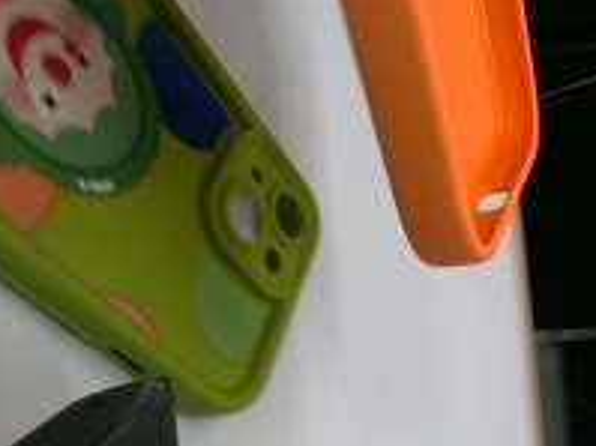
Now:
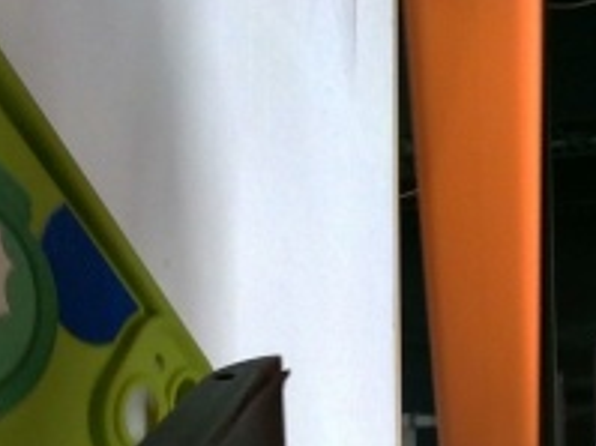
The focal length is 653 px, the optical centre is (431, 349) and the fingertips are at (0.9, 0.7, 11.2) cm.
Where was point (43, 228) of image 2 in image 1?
[137, 37]
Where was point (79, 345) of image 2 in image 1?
[181, 145]
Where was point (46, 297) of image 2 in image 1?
[147, 98]
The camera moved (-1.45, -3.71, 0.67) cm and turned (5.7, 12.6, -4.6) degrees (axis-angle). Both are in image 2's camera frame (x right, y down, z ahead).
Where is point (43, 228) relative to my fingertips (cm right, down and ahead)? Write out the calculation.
Match in image 1: (137, 37)
Lens distortion: small
Without the rotation = (137, 37) rotated by (-5.7, -12.6, 4.6) degrees = (-11, 49)
Disparity in y = 49 - 228 = -179 px
Pixels from centre = 49 - 349 = -300 px
Depth = (focal length * move down - pixels from centre * move ahead) / disparity = (653 * (-3.71) - (-300) * 0.67) / (-179) = (-2422.63 - (-201)) / (-179) = -2221.63 / (-179) = 12.4 cm
Right of the camera = (x - centre x) * depth / focal length = (43 - 431) * 12.4 / 653 = -7.4 cm
Down from the camera = (y - centre y) * depth / focal length = (228 - 349) * 12.4 / 653 = -2.3 cm
From the fingertips = (right, down, depth) - fingertips = (-7.4, -2.3, 12.4) - (0.9, 0.7, 11.2) = (-8.3, -3.0, 1.2) cm
Between the fingers? no
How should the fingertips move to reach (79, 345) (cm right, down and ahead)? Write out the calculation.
Match in image 1: (181, 145)
Lens distortion: small
Without the rotation = (181, 145) rotated by (-5.7, -12.6, 4.6) degrees = (26, 169)
Disparity in y = 169 - 345 = -176 px
Pixels from centre = 169 - 349 = -180 px
Depth = (focal length * move down - pixels from centre * move ahead) / disparity = (653 * (-3.71) - (-180) * 0.67) / (-176) = (-2422.63 - (-120.6)) / (-176) = -2302.03 / (-176) = 13.1 cm
Right of the camera = (x - centre x) * depth / focal length = (79 - 431) * 13.1 / 653 = -7.1 cm
Down from the camera = (y - centre y) * depth / focal length = (345 - 349) * 13.1 / 653 = -0.1 cm
From the fingertips = (right, down, depth) - fingertips = (-7.1, -0.1, 13.1) - (0.9, 0.7, 11.2) = (-8.0, -0.8, 1.9) cm
Between the fingers? no
